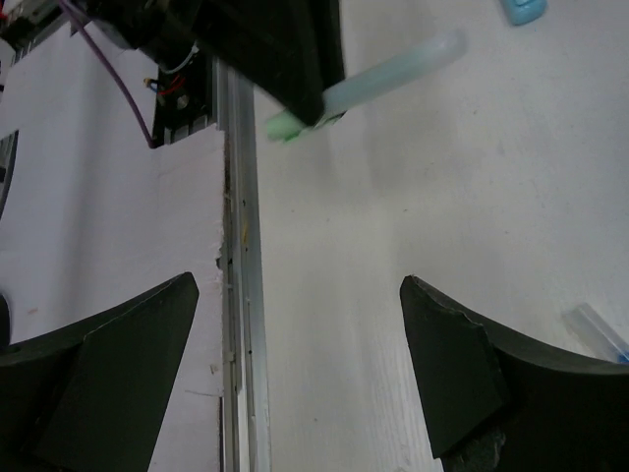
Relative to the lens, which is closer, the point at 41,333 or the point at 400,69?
the point at 400,69

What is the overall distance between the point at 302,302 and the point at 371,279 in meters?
0.06

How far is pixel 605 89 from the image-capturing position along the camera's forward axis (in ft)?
0.81

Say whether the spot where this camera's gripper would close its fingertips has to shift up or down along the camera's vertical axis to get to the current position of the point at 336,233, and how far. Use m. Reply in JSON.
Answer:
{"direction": "up", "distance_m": 0.023}

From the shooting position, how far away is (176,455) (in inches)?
12.87

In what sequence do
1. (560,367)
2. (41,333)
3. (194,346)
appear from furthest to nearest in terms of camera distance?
1. (41,333)
2. (194,346)
3. (560,367)

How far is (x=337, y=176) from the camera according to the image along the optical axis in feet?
1.09

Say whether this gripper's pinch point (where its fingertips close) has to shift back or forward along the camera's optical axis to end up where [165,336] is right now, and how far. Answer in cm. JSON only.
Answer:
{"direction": "back", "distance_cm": 2.9}

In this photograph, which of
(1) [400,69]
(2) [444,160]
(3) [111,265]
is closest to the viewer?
(1) [400,69]

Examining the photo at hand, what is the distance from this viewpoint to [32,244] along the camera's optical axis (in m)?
0.57

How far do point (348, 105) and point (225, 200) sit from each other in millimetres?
227

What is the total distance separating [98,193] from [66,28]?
0.48 meters

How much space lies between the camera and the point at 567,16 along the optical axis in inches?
10.75

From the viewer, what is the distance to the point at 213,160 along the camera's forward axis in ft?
1.37

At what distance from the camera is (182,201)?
1.381 ft

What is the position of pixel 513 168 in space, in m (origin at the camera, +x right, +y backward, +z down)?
(0.136, -0.261, -0.050)

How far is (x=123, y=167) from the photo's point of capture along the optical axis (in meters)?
0.51

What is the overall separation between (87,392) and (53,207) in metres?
0.61

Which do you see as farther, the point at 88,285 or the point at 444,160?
the point at 88,285

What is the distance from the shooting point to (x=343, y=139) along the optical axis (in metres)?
0.34

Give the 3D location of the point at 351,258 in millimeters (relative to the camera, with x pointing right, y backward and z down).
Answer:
(29, -303, 13)

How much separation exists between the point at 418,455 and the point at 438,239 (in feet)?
0.47

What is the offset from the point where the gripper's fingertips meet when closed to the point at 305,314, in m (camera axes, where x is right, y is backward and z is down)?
(-0.001, -0.159, 0.041)

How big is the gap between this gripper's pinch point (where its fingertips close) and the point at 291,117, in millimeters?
99

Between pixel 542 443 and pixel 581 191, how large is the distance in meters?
0.23

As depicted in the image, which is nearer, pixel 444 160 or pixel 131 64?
pixel 444 160

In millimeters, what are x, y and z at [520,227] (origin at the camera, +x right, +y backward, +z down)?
(134, -249, -9)
